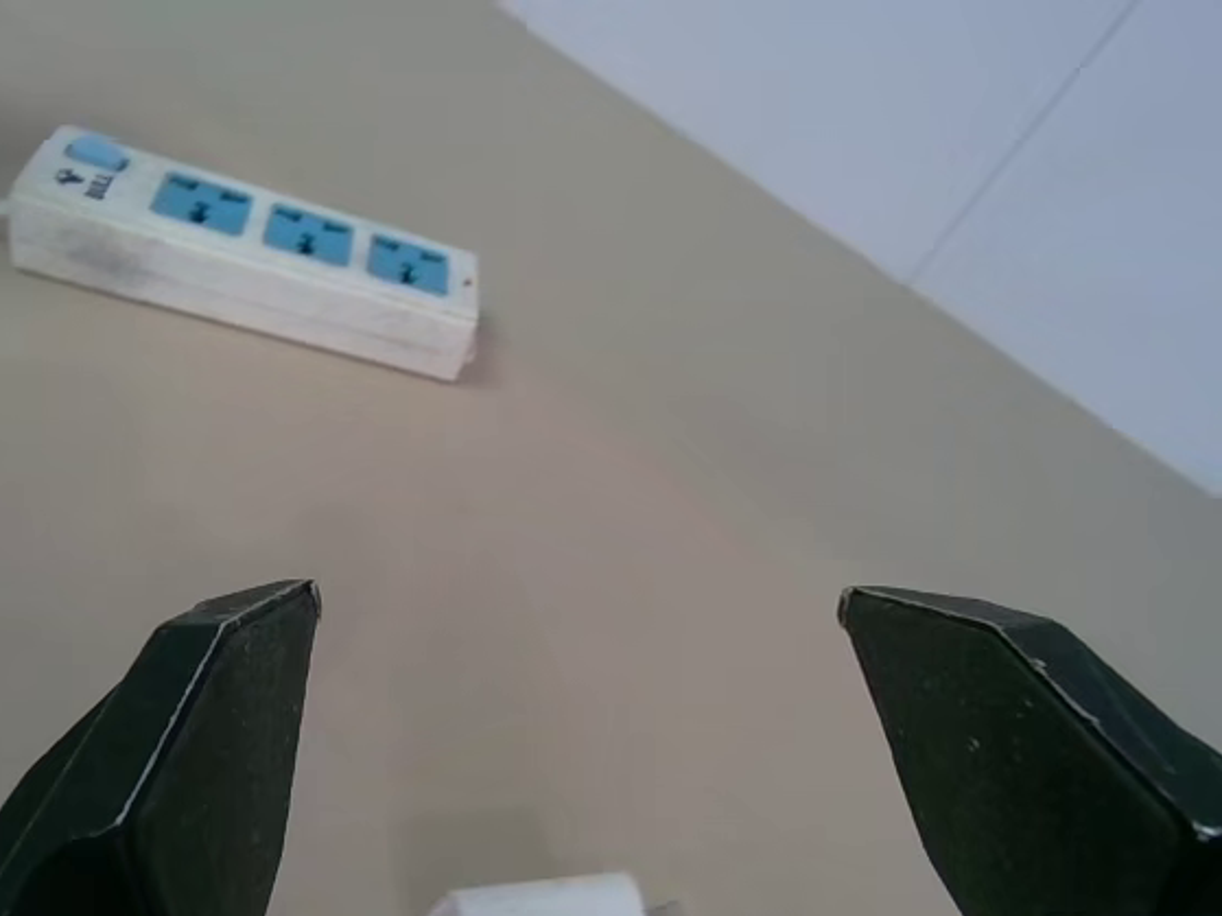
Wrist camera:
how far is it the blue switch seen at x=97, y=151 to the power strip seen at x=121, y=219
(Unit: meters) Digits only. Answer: 0.041
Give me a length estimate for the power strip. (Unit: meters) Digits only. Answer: 0.174
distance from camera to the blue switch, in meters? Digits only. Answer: 0.331
